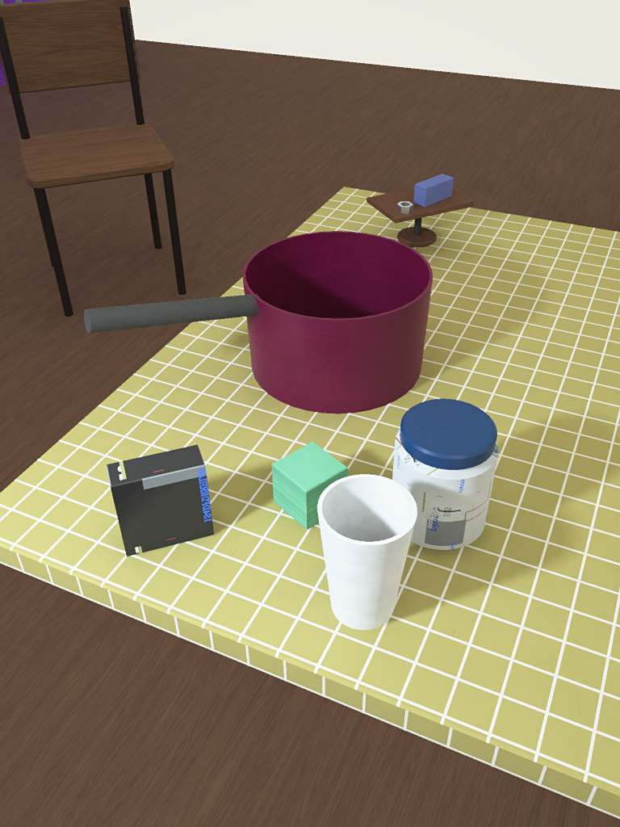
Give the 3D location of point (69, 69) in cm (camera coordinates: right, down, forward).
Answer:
(-76.8, -109.9, 245.7)

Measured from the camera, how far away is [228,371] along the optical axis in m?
0.868

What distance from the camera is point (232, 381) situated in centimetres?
85.3

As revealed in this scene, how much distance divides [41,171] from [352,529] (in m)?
2.048

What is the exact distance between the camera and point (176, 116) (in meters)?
4.195

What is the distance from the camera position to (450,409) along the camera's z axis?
63.5 cm

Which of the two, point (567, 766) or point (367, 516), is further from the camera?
point (367, 516)

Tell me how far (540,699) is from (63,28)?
8.174 feet

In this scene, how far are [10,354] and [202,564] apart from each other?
1907 millimetres

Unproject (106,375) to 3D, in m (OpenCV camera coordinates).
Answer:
(-0.597, -0.112, 2.248)

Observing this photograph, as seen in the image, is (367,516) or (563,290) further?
(563,290)

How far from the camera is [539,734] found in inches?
20.54

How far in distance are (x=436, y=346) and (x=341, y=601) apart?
41.5 cm

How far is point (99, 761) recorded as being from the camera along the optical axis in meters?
1.325

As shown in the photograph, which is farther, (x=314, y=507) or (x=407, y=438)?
(x=314, y=507)

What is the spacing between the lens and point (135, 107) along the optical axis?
2.587 metres

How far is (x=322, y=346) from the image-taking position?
2.467 feet
